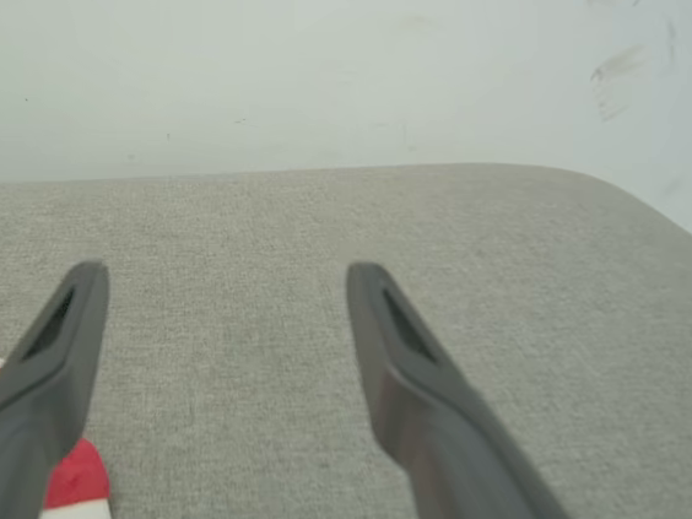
Q1. camera to the spot at x=539, y=216 distance pls
A1. That's 403 millimetres.

Q2. What depth does the camera see the spot at x=534, y=430 at?
A2. Around 252 millimetres.

Q3. Could you estimate how far the spot at x=81, y=172 is from the camera?
A3. Close to 557 millimetres.

